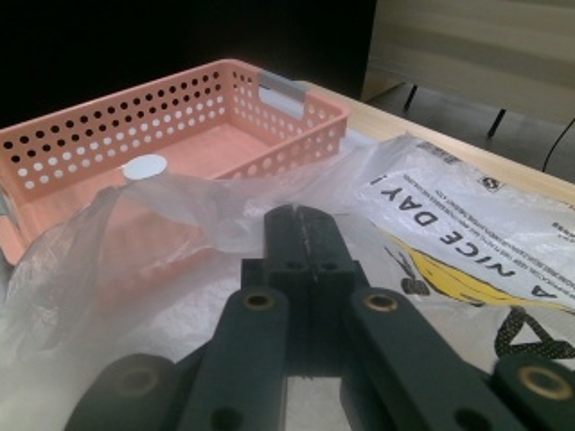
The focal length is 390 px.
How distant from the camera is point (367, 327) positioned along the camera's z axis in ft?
0.214

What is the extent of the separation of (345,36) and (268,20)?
0.322 metres

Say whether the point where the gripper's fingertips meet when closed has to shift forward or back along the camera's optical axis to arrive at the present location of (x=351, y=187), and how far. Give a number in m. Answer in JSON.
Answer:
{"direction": "forward", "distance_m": 0.237}

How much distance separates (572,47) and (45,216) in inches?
56.78

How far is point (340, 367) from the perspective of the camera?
80mm

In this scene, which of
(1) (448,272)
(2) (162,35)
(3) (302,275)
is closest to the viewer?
(3) (302,275)

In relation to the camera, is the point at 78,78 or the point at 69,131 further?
the point at 78,78

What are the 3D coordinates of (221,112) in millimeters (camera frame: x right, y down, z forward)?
(-87, -136, 510)

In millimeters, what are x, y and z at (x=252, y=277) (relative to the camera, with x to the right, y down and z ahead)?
(-8, 14, 90)

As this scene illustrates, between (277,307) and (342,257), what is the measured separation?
0.022 metres

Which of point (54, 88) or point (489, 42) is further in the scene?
point (489, 42)

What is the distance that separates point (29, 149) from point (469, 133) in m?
1.818

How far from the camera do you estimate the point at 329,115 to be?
0.375 metres

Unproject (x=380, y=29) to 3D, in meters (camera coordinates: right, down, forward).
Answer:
(0.379, -0.767, 1.633)

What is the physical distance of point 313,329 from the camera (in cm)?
8.1

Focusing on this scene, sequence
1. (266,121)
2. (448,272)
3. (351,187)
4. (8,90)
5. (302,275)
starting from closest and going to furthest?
(302,275) → (448,272) → (351,187) → (266,121) → (8,90)

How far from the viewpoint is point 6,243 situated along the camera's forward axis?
0.768 ft

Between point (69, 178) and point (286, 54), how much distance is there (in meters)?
0.931

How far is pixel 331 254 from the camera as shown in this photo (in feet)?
0.288

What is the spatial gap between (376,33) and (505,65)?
0.536 meters

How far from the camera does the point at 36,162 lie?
0.378 m

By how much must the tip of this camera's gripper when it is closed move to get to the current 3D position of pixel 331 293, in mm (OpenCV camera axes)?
(8, 10, -32)

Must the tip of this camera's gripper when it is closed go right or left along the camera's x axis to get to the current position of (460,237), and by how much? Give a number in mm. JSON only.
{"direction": "right", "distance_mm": 133}

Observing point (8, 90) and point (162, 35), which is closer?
point (8, 90)

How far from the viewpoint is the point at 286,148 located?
328mm

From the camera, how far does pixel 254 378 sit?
5.3 cm

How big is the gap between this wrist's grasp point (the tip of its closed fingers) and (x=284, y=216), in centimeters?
0.7
